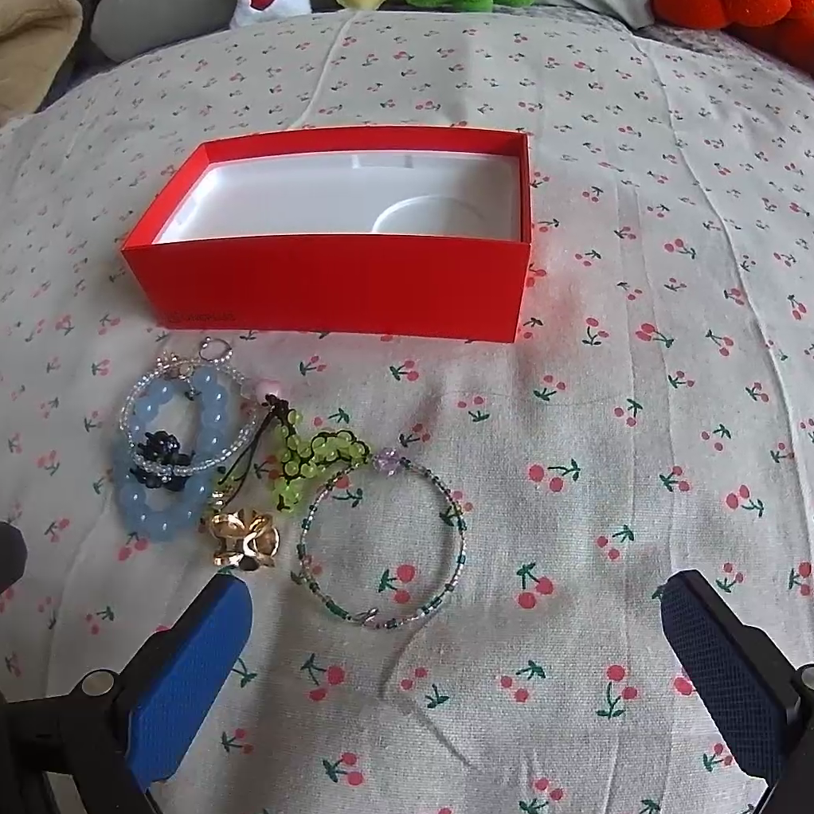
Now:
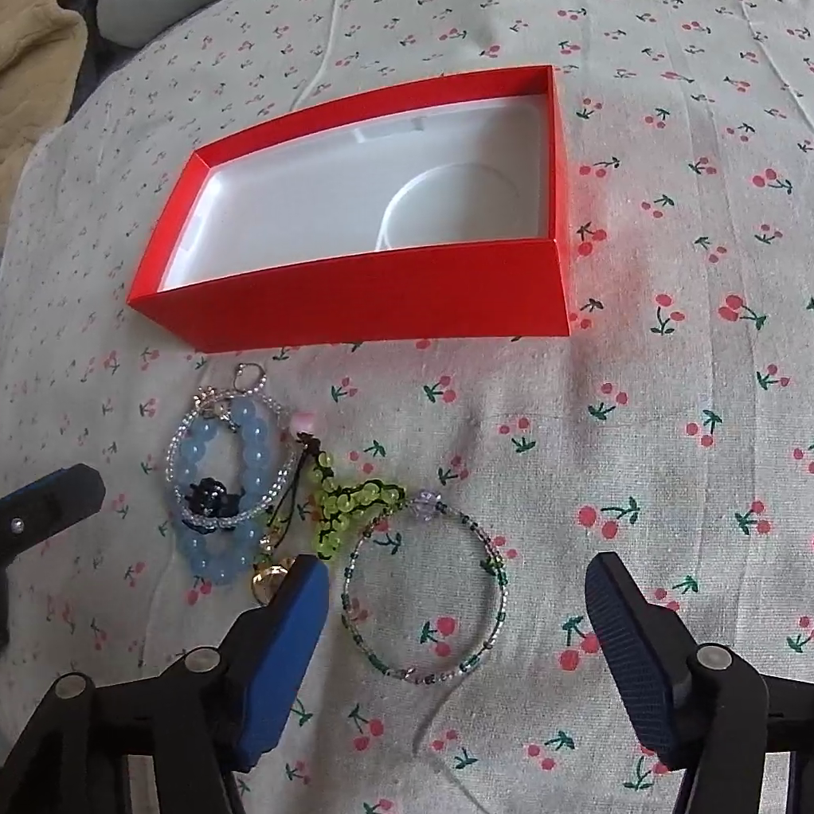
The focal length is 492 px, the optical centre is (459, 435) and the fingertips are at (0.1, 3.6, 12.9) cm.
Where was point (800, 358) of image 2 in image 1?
[702, 369]
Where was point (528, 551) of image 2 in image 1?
[483, 504]
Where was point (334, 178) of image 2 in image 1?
[328, 190]
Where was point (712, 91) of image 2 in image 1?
[638, 179]
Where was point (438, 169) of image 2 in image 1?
[422, 198]
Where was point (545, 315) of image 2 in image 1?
[499, 322]
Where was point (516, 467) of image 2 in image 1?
[473, 433]
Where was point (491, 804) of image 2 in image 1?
[466, 747]
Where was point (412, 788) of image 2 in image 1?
[380, 735]
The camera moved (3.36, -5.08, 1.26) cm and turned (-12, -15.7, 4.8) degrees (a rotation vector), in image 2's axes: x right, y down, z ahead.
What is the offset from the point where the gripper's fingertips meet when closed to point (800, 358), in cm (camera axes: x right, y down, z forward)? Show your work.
Match in image 1: (702, 369)
Lens distortion: noticeable, but triangulation still works here
With the camera's turn undone = (702, 369) rotated by (12, 15.7, -4.8) degrees = (913, 199)
Disparity in y = 199 - 358 = -159 px
Pixels from centre = 199 - 435 = -236 px
Depth = (focal length · move down - pixels from centre · move ahead) / disparity = (492 · (-5.08) - (-236) · 1.26) / (-159) = (-2499.36 - (-297.36)) / (-159) = -2202 / (-159) = 13.8 cm
Right of the camera ≈ 11.8 cm
Down from the camera ≈ -2.7 cm
Offset = (right, down, depth) - fingertips = (11.8, -2.7, 13.8) - (0.1, 3.6, 12.9) = (11.7, -6.3, 0.9) cm
Would the fingertips close on that exact spot? no
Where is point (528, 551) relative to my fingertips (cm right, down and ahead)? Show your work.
Match in image 1: (483, 504)
Lens distortion: small
With the camera's turn undone = (483, 504) rotated by (12, 15.7, -4.8) degrees = (625, 393)
Disparity in y = 393 - 551 = -158 px
Pixels from centre = 393 - 435 = -42 px
Depth = (focal length · move down - pixels from centre · move ahead) / disparity = (492 · (-5.08) - (-42) · 1.26) / (-158) = (-2499.36 - (-52.92)) / (-158) = -2446.44 / (-158) = 15.5 cm
Right of the camera = (x - centre x) · depth / focal length = (528 - 459) · 15.5 / 492 = 2.2 cm
Down from the camera = (y - centre y) · depth / focal length = (551 - 435) · 15.5 / 492 = 3.7 cm
Offset = (right, down, depth) - fingertips = (2.2, 3.7, 15.5) - (0.1, 3.6, 12.9) = (2.1, 0.1, 2.6) cm
Would the fingertips close on that exact spot? no
